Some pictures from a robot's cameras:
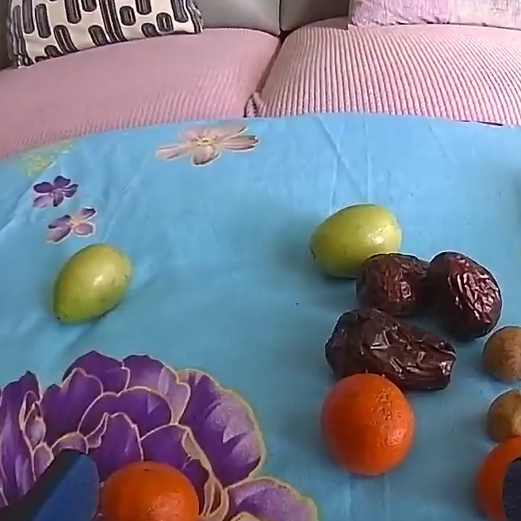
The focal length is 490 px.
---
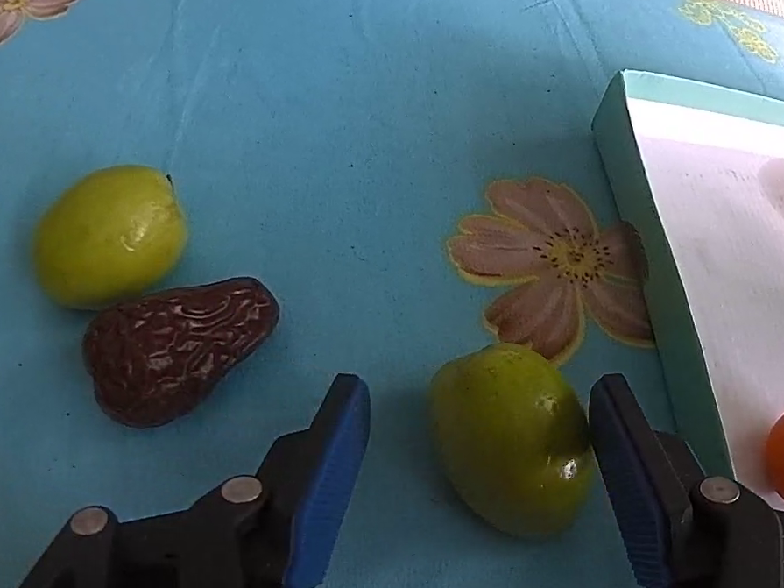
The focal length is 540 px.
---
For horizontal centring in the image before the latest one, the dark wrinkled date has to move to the left.
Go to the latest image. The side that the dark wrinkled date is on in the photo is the left.
